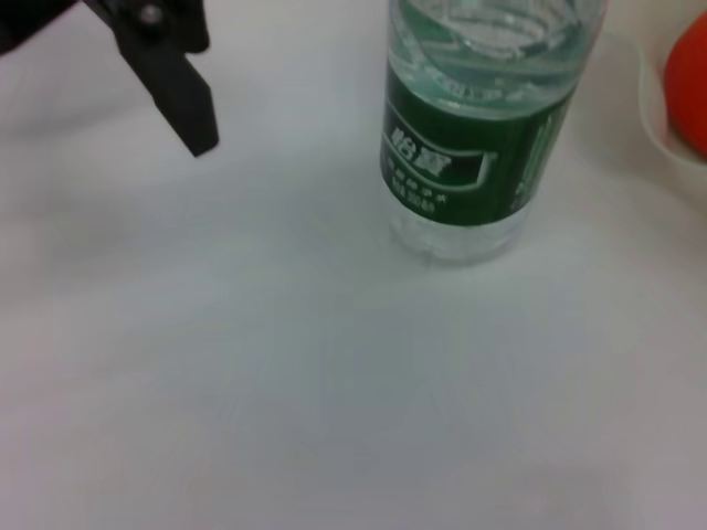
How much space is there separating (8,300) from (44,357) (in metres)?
0.03

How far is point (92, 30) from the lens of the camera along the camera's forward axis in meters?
0.33

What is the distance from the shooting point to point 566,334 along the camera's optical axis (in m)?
0.24

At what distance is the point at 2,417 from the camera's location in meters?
0.22

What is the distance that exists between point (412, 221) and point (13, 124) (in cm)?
18.2

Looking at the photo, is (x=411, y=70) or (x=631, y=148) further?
(x=631, y=148)

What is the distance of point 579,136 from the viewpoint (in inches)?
11.49

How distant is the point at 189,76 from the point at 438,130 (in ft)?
0.24

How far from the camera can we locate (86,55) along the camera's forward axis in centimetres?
31.5

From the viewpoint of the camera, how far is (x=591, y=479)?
214 millimetres

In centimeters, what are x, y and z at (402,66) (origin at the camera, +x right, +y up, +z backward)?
(1.2, 5.7, -19.1)

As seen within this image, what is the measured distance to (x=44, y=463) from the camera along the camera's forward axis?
0.22 metres

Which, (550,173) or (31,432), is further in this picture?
(550,173)

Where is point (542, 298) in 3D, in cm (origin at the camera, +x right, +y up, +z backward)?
(6.7, -1.2, -24.9)

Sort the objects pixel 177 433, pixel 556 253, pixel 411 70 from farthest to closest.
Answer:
pixel 556 253, pixel 177 433, pixel 411 70

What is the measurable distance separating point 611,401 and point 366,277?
0.314 ft

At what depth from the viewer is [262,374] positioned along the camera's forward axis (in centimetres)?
23.2

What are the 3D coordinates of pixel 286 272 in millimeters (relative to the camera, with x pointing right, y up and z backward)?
(-28, -2, -254)

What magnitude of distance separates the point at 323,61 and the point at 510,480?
20.5cm

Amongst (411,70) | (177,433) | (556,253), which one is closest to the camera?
(411,70)

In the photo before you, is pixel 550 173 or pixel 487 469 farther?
pixel 550 173

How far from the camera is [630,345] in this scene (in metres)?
0.24

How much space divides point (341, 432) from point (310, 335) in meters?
0.04
